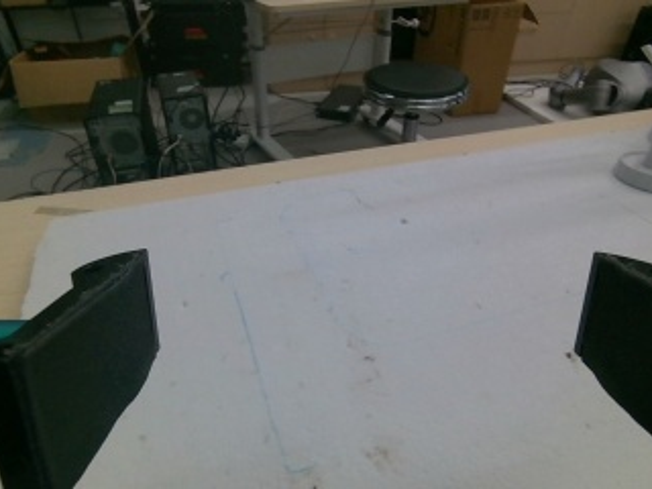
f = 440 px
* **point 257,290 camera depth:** 295 mm
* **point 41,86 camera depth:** 2166 mm
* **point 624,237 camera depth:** 348 mm
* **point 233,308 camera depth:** 281 mm
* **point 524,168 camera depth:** 441 mm
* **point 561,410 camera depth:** 226 mm
